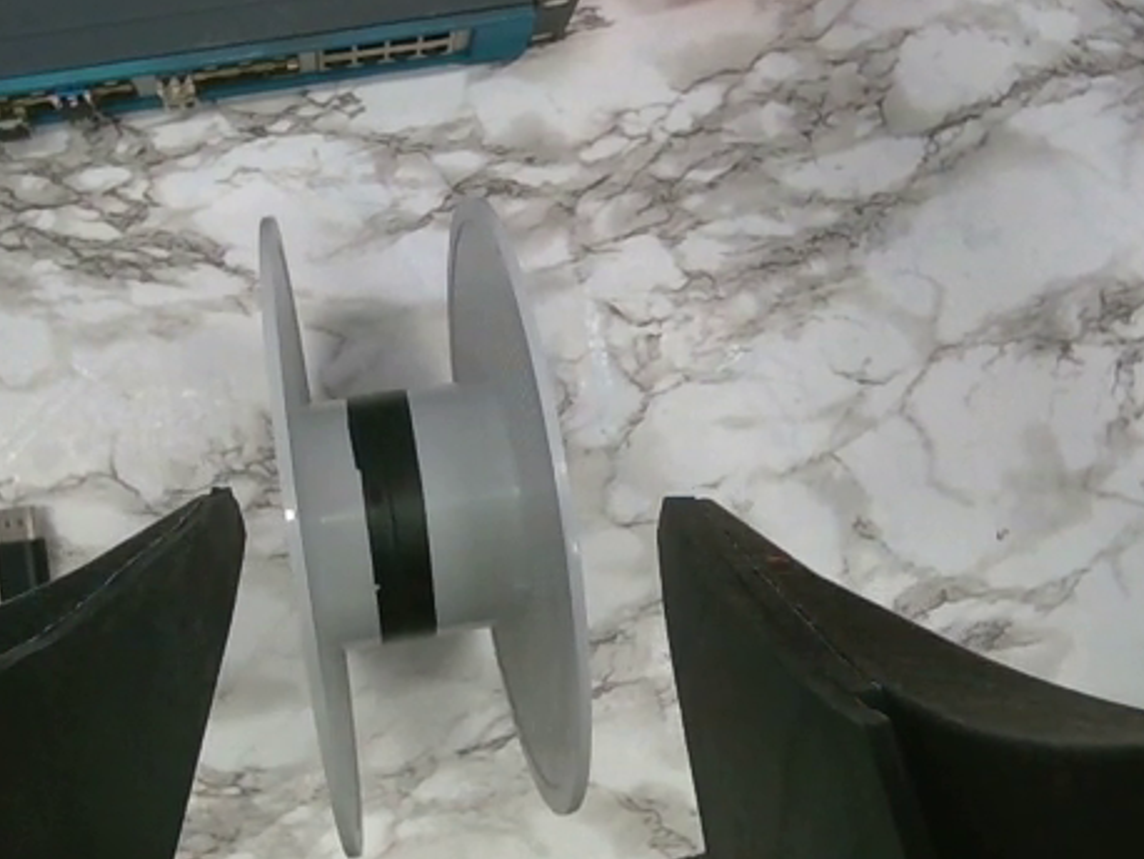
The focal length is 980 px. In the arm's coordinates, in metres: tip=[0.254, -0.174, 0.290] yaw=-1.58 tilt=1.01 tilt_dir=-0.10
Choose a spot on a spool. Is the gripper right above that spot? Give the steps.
Spool: pixel (428, 495)
Going straight down, the gripper lands at: (406, 526)
Offset right in the image ≈ 0.006 m
Offset up in the image ≈ 0.009 m
Image right, in the arm's axes = (cos(yaw), sin(yaw)) = (cos(-1.58), sin(-1.58)) = (-0.009, -1.000)
Image up, in the arm's axes = (-sin(yaw), cos(yaw)) = (1.000, -0.009)
Move = offset right × image right + offset up × image up = 0.006 × (-0.009, -1.000) + 0.009 × (1.000, -0.009) = (0.009, -0.006) m
Goal = tip + move = (0.254, -0.174) + (0.009, -0.006) = (0.263, -0.180) m
Length of the move = √(0.009² + (-0.006)²) = 0.011 m
Lined up (within 0.02 m)? 0.011 < 0.02, so yes
